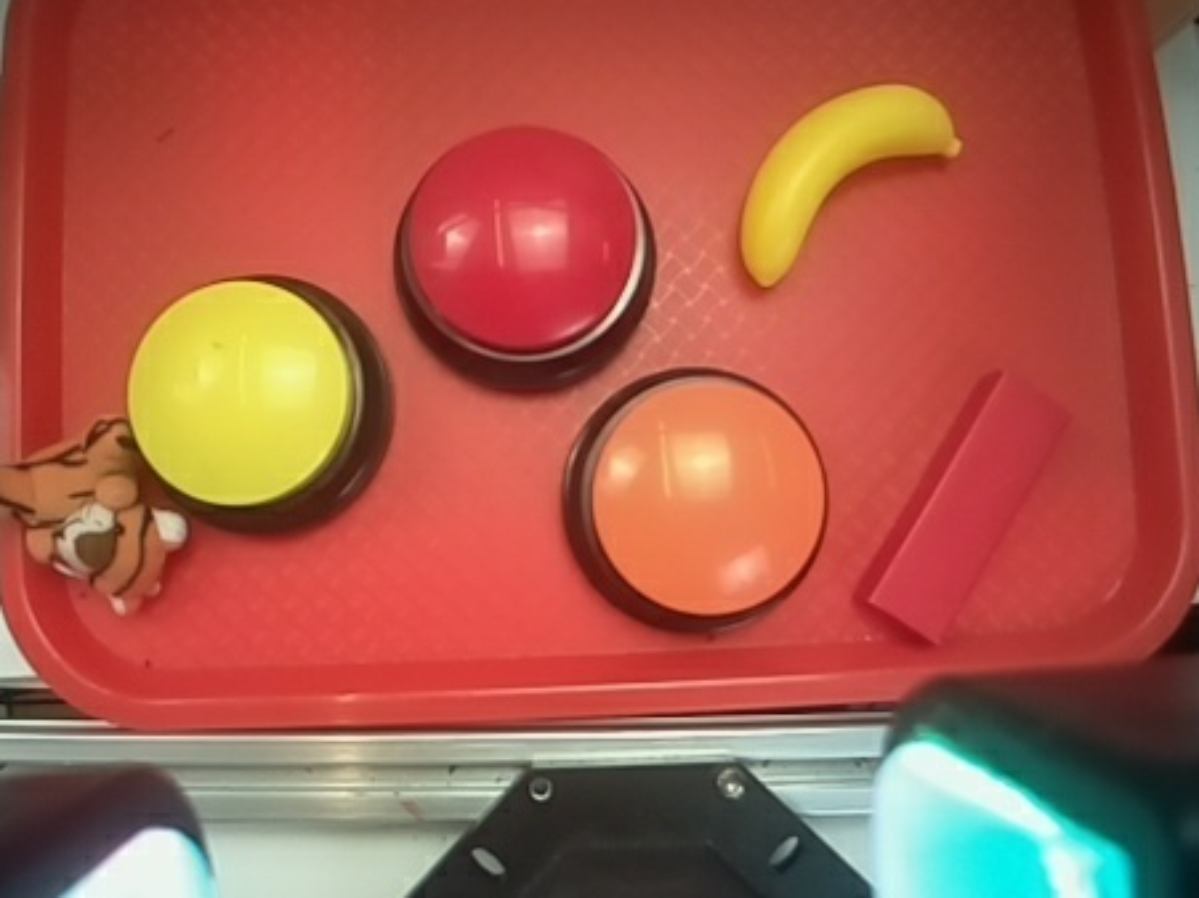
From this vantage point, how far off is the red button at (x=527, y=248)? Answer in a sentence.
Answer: The z-distance from the camera to the red button at (x=527, y=248) is 11.0 inches.
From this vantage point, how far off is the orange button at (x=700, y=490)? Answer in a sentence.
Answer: The z-distance from the camera to the orange button at (x=700, y=490) is 10.8 inches.
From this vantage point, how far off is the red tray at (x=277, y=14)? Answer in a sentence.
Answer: The z-distance from the camera to the red tray at (x=277, y=14) is 12.3 inches.
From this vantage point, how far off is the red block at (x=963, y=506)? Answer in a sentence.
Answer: The z-distance from the camera to the red block at (x=963, y=506) is 11.5 inches.
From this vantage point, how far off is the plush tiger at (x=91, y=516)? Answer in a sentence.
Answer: The z-distance from the camera to the plush tiger at (x=91, y=516) is 11.3 inches.
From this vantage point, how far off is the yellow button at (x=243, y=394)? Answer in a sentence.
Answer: The z-distance from the camera to the yellow button at (x=243, y=394) is 10.8 inches.
